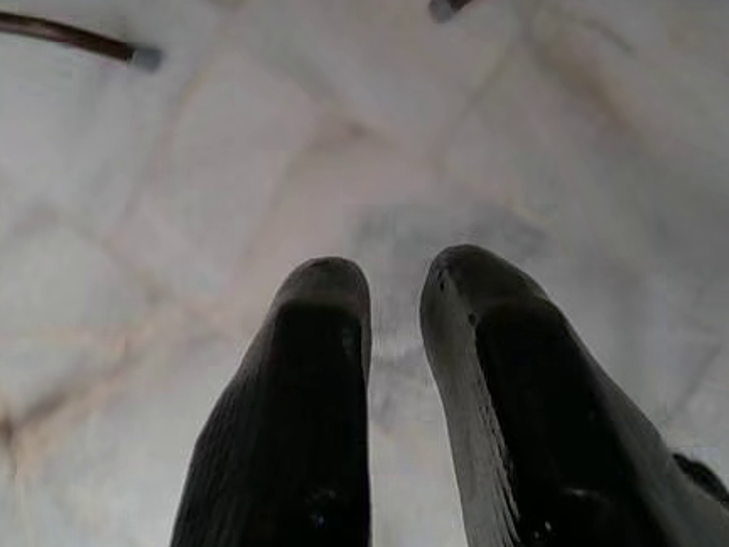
Prompt: Depth reading at the point at <697, 352>?
A) 25.4 in
B) 11.8 in
Response: A

Prompt: How much is the distance from the point at <486, 194> to the point at <529, 167>?
A) 2.0 in
B) 0.5 in
C) 0.8 in
D) 1.3 in
Response: A

Prompt: Depth estimate for the point at <118, 2>, please.
A) 31.3 in
B) 16.4 in
C) 59.9 in
Response: A

Prompt: I want to know how far the point at <255, 194> is from the camera.
A) 28.7 in
B) 59.7 in
Response: A

Prompt: Quick one: depth of the point at <486, 194>?
A) 6.7 in
B) 3.4 in
C) 26.9 in
D) 13.4 in
Response: C

Prompt: The point at <697, 352> to the point at <118, 2>, how far?
A) 29.0 in
B) 42.7 in
Response: A

Prompt: How far off is the point at <255, 194> from the point at <107, 524>?
A) 8.9 in
B) 14.7 in
Response: B

Prompt: Need depth of the point at <665, 417> from the camera.
A) 25.4 in
B) 13.4 in
Response: A

